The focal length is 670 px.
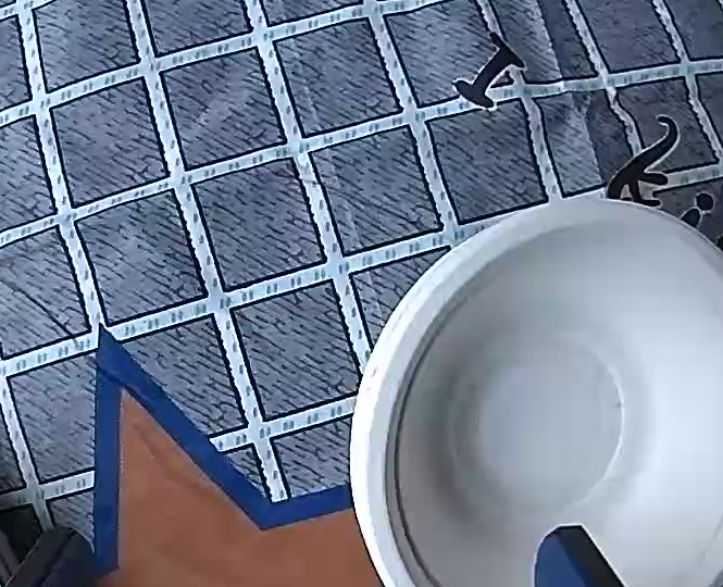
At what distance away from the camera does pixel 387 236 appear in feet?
0.704

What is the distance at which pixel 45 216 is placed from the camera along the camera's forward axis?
202 mm

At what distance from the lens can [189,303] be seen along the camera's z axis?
8.13 inches

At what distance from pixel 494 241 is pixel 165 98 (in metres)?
0.120

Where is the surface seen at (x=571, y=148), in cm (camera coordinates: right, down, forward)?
(7.3, -5.1, 22.0)

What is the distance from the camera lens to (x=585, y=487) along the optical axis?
0.690 ft

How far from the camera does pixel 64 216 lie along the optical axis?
20.2 centimetres

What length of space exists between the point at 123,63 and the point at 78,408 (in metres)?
0.117

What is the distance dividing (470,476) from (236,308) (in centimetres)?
9.1

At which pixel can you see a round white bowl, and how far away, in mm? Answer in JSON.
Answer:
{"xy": [563, 427], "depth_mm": 211}

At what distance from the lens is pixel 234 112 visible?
211 millimetres

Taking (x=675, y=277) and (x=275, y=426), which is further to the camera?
(x=275, y=426)

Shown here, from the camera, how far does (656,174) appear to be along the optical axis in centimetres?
22.4

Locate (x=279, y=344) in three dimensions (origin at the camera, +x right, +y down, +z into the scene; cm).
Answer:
(-2.6, 1.6, 21.0)

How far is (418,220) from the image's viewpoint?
21.6 cm

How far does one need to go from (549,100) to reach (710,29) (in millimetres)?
91

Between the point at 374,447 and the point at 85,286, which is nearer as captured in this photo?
the point at 374,447
